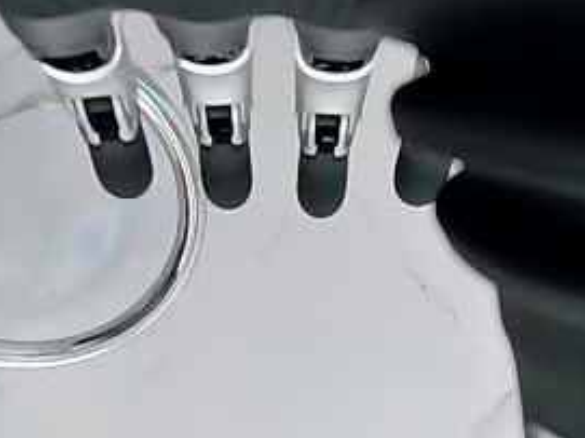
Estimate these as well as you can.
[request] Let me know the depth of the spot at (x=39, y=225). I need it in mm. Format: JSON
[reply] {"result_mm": 556}
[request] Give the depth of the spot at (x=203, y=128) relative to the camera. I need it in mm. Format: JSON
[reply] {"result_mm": 154}
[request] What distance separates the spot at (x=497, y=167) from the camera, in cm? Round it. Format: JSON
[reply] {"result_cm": 6}
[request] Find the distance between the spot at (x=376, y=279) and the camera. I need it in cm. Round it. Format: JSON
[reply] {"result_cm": 67}
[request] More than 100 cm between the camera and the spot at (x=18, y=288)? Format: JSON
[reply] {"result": false}
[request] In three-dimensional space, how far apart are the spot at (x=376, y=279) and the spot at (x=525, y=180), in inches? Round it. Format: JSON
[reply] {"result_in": 24}
